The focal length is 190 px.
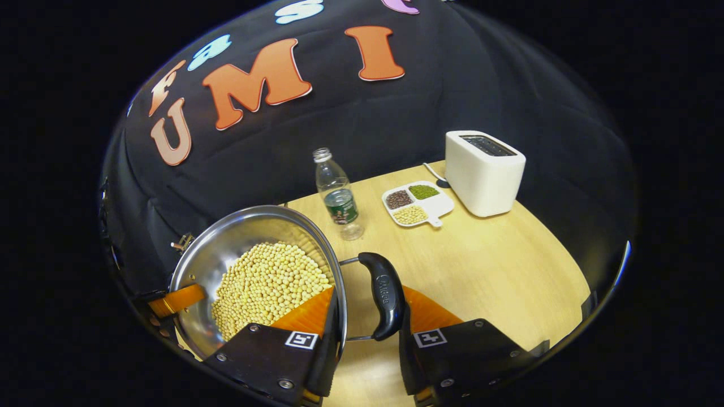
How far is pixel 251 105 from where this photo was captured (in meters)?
0.395

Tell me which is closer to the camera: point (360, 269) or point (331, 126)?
point (360, 269)

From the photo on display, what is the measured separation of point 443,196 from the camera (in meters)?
0.424

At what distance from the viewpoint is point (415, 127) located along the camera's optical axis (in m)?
0.596

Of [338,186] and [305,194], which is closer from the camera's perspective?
[338,186]

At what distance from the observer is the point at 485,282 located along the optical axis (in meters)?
0.234

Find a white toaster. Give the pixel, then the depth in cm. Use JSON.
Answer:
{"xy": [483, 172], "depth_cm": 28.9}

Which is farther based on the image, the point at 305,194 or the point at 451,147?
the point at 305,194

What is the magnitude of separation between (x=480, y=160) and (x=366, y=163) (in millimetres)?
437

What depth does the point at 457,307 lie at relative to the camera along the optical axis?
21.6 centimetres

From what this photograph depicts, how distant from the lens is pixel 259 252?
218mm

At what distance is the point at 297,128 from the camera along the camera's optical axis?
49.9 cm

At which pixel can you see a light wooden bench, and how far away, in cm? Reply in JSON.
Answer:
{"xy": [509, 271], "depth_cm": 23.0}

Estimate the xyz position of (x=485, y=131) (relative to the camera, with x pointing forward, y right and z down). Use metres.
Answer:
(0.575, 0.514, -0.365)

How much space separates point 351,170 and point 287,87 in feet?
1.349

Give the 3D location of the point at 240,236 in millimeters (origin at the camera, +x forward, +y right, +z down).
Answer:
(215, -177, 47)

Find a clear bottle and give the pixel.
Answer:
[337, 195]

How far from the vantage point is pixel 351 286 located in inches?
11.21

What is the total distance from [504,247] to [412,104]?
0.581m

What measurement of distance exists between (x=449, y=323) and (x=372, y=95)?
64.8 cm
